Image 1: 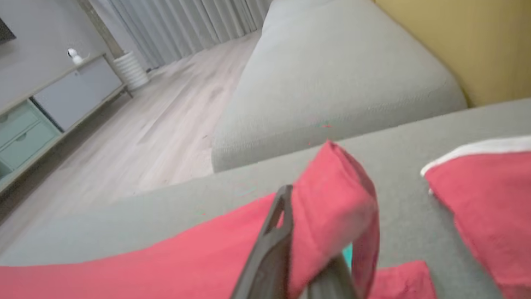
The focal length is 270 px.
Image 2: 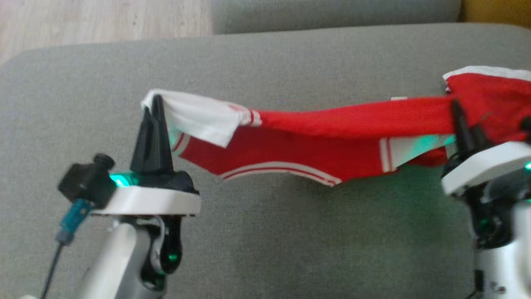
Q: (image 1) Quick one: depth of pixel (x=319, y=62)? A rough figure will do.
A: Approximately 0.7 m
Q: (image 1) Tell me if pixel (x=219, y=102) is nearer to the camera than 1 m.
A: No
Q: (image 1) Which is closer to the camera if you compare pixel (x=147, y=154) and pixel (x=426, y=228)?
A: Pixel (x=426, y=228)
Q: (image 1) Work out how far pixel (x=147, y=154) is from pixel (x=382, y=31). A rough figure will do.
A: Approximately 1.4 m
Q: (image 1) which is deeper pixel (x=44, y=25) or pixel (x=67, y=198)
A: Pixel (x=44, y=25)
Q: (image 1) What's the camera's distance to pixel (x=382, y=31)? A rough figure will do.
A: Approximately 0.7 m
